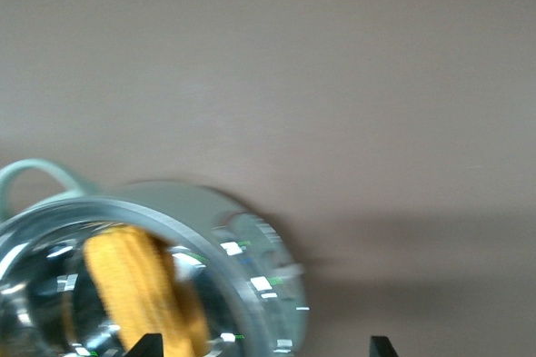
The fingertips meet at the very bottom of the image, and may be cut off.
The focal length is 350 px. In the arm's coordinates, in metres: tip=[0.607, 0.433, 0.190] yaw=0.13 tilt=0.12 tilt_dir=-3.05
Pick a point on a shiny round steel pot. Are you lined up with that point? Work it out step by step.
Shiny round steel pot: at (263, 298)
Where the gripper would land: (302, 255)
Offset right in the picture: about -0.017 m
Offset up in the picture: about -0.003 m
Picture right, in the arm's axes = (cos(yaw), sin(yaw)) = (cos(0.13), sin(0.13)) = (0.992, 0.130)
Picture up, in the arm's axes = (-sin(yaw), cos(yaw)) = (-0.130, 0.992)
Move = offset right * picture right + offset up * picture up = -0.017 * (0.992, 0.130) + (-0.003) * (-0.130, 0.992) = (-0.016, -0.005) m
Goal = tip + move = (0.607, 0.433) + (-0.016, -0.005) = (0.591, 0.428) m
Distance to move = sqrt((-0.016)^2 + (-0.005)^2) = 0.017 m
Lined up (within 0.02 m)? 0.017 < 0.02, so yes
